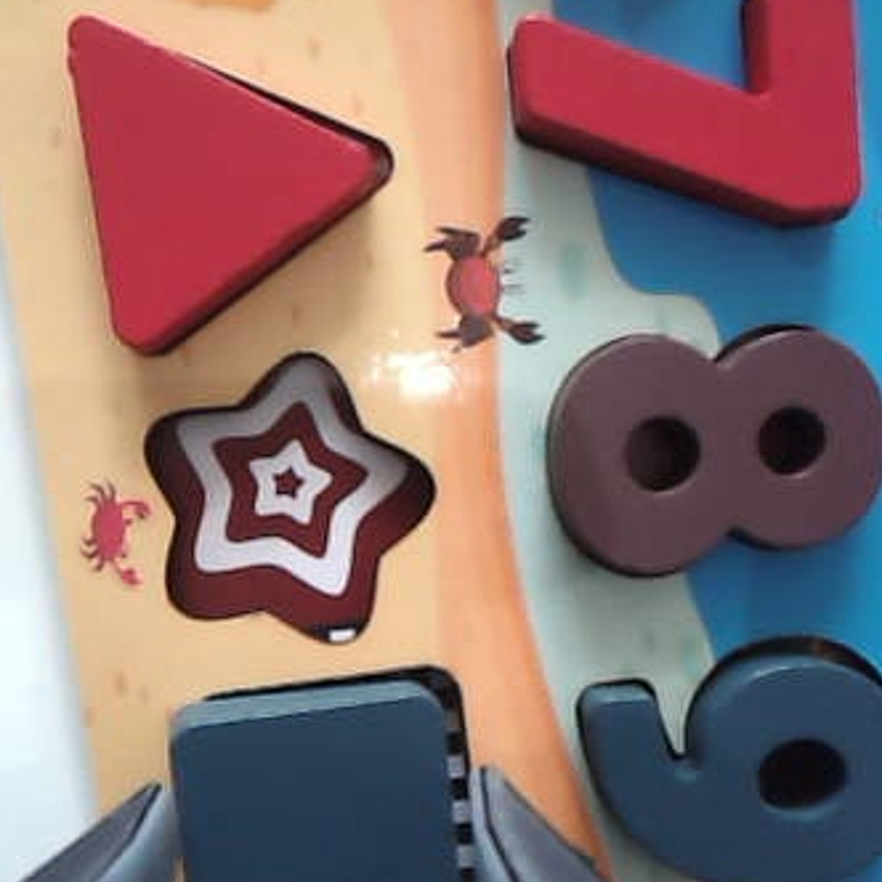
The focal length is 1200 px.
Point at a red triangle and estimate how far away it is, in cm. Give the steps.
Position in the image: (213, 176)
Opposite edges: (125, 341), (237, 83)
Apparent span = √((237 - 125)² + (341 - 83)²) = 281 px
True span ≈ 3.1 cm
Distance = focal length × true span / apparent span = 1200 × 3.1 / 281 = 13.2 cm
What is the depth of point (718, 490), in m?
0.14
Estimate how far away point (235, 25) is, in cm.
13.8
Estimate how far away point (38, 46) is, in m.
0.14
